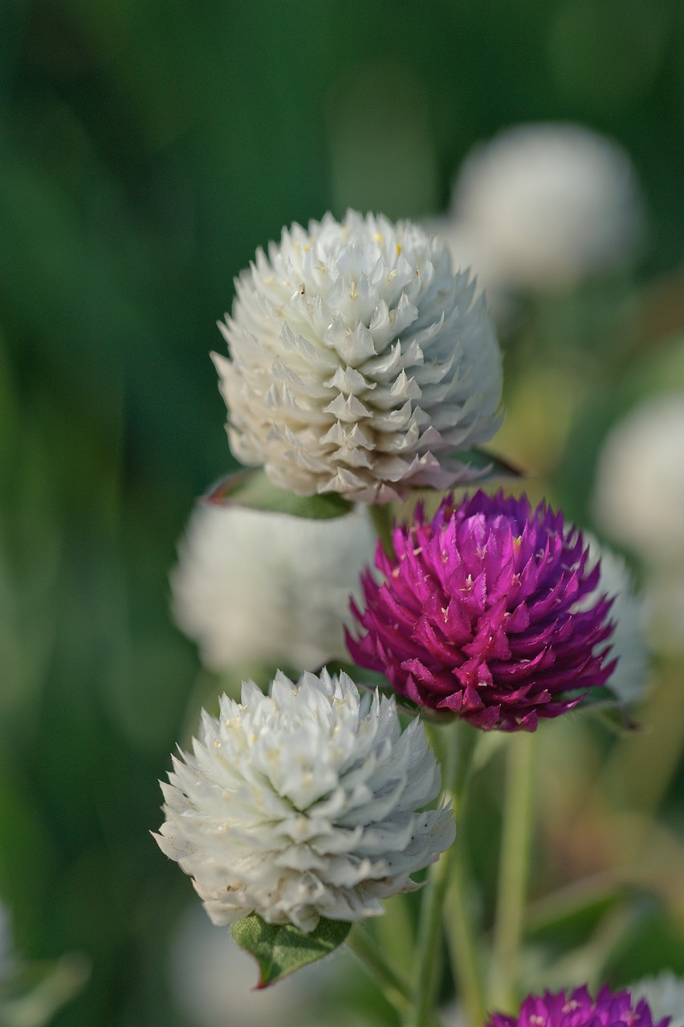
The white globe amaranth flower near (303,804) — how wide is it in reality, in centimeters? Approximately 2.0 centimeters.
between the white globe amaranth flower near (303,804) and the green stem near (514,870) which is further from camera The green stem is farther.
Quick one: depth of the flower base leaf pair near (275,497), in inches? Looks like 5.8 inches.
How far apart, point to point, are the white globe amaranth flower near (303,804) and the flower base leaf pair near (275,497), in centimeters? Straight line: 3.2 centimeters.
